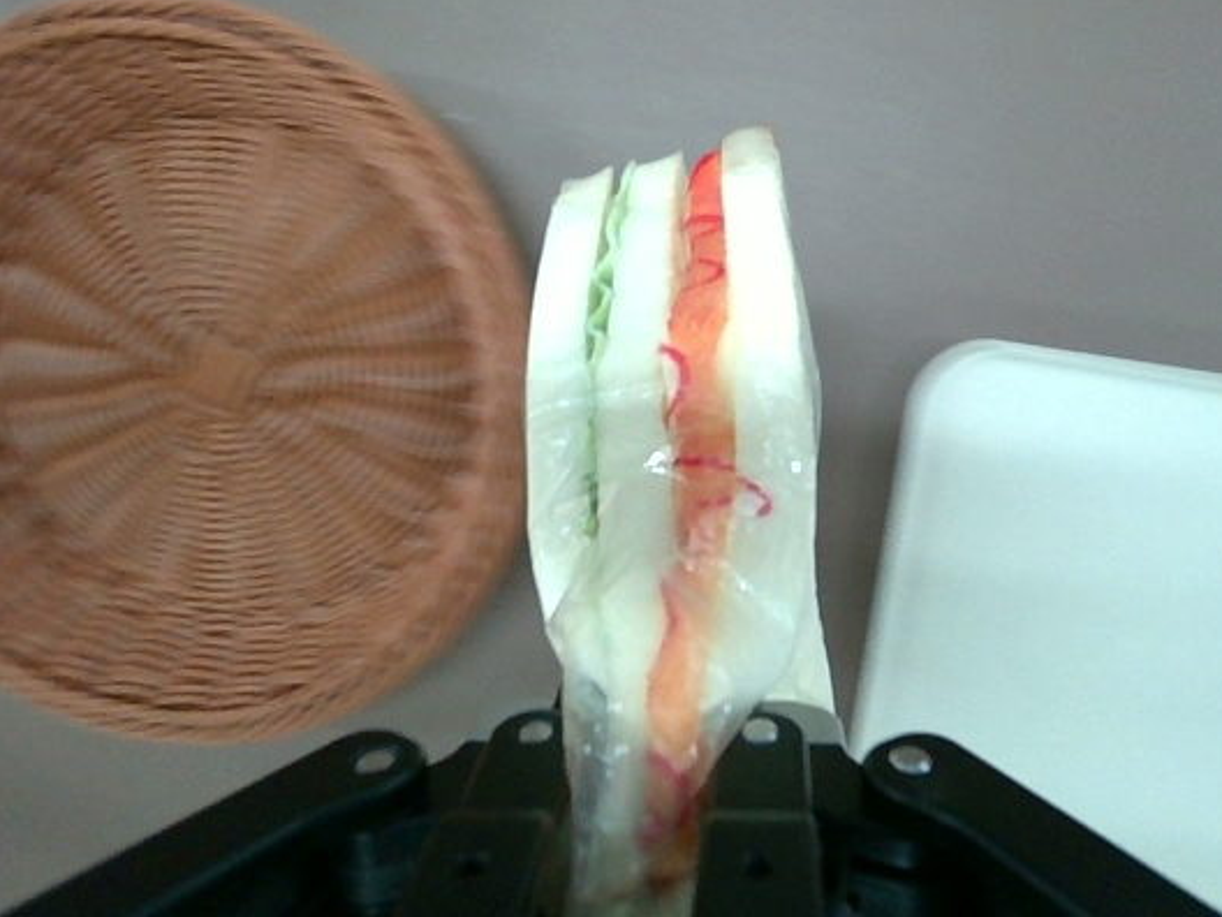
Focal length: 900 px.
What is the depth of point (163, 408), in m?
0.392
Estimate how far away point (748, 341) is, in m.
0.156
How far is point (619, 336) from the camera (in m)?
0.163
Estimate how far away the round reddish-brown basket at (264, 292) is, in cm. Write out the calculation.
Physical size ≈ 27.9 cm
Edges: (261, 15), (261, 737)
Size in the image = 737 − 15 = 722 px
Depth = focal length × physical size / size in the image = 900 × 27.9 / 722 = 34.8 cm
